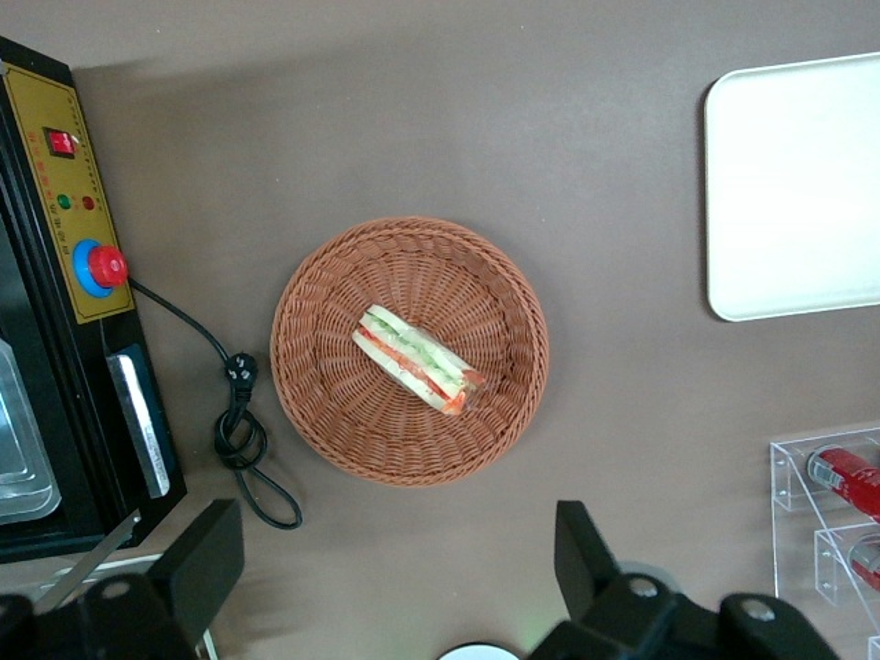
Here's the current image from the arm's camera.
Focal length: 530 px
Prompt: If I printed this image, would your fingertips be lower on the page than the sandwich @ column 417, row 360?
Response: yes

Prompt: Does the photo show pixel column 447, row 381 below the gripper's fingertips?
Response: no

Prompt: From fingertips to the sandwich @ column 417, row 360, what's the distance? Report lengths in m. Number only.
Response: 0.356

